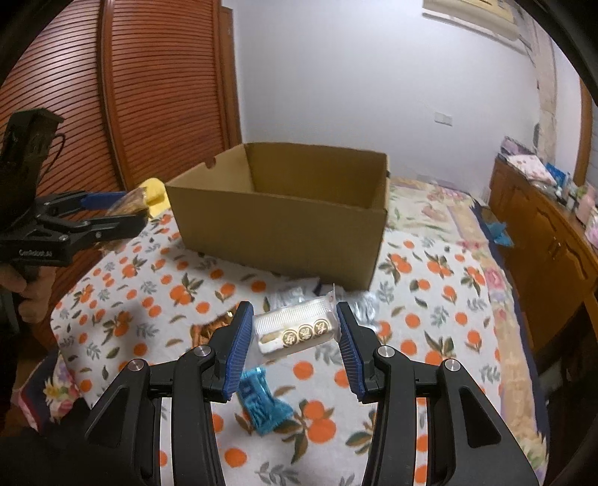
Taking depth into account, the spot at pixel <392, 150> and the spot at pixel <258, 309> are 79.1 inches apart.
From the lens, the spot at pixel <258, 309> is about 10.7 inches away.
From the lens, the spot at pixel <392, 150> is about 70.2 inches away.
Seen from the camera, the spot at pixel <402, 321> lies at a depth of 9.6 inches.
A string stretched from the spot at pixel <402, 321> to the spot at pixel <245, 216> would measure 8.9 inches.
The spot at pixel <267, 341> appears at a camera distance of 4.3 inches.
